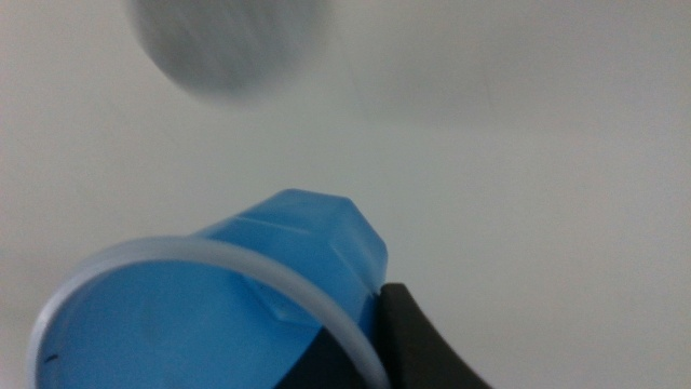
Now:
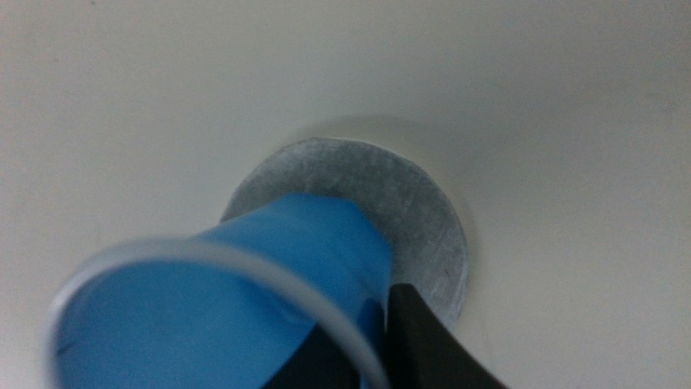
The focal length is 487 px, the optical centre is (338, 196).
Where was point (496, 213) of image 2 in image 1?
out of view
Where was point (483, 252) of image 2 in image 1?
out of view
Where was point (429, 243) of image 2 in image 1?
out of view
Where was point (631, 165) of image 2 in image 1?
out of view
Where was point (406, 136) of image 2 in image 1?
out of view
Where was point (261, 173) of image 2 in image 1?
out of view
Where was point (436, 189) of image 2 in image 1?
out of view
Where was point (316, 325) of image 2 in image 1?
on the gripper
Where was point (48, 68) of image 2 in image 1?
out of view
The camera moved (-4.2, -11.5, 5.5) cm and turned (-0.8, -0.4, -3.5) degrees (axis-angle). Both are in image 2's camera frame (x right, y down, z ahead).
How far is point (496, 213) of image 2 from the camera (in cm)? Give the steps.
Match in image 1: out of view, so can't triangulate
Depth by eye ≈ 16.5 cm
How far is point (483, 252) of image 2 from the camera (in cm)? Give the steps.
Match in image 1: out of view, so can't triangulate
Depth by eye ≈ 16.7 cm
